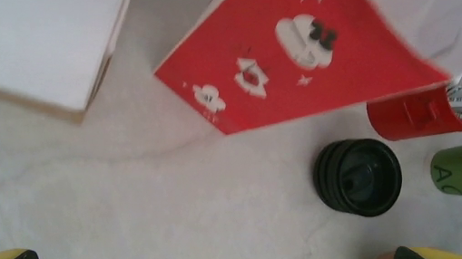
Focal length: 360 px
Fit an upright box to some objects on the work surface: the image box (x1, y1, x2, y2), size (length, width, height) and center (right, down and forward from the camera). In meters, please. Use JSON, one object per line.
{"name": "black round container", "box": [313, 139, 402, 217], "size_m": [0.087, 0.085, 0.063], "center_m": [0.145, 0.060, 0.438]}

